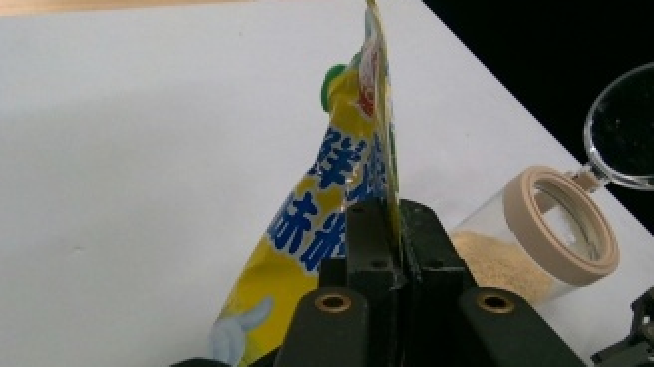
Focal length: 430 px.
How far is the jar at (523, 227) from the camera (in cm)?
25.1
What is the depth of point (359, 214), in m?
0.11
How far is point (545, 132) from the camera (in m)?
0.53
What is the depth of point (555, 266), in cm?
24.4
